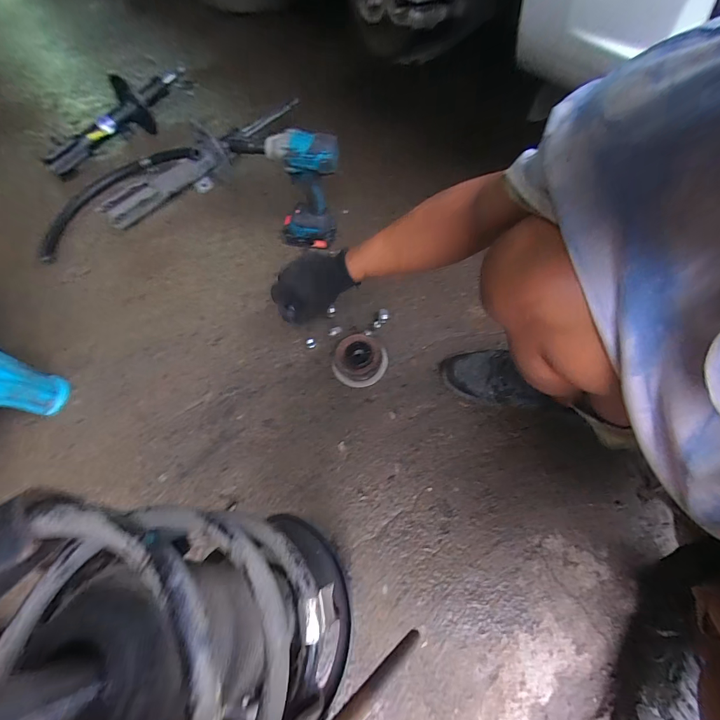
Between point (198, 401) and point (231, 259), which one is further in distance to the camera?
point (231, 259)

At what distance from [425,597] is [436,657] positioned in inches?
2.69

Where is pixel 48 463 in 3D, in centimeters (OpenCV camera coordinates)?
(-53.4, 17.7, 61.0)

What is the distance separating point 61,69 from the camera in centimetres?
106.3

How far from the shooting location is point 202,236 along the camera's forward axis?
32.79 inches

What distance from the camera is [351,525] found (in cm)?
55.5

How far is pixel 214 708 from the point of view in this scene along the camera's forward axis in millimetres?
110

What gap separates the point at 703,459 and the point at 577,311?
0.12 meters

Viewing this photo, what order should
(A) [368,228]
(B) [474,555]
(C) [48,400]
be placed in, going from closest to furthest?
(B) [474,555]
(C) [48,400]
(A) [368,228]

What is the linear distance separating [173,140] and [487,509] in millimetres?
1277

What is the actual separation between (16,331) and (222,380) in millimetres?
483

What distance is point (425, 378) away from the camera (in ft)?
2.19

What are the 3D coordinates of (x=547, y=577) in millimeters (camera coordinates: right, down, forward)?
(272, 316, 516)

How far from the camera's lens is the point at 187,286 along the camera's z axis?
2.533 feet

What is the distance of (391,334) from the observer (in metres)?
0.70

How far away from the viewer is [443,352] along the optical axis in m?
0.68

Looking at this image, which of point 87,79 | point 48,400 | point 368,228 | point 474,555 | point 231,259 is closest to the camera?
point 474,555

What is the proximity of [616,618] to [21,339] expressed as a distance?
115.9 cm

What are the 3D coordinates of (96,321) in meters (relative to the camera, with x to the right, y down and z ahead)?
(-0.538, -0.079, 0.728)

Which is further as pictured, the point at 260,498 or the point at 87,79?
the point at 87,79

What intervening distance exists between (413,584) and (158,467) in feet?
1.47

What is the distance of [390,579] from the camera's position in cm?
52.0
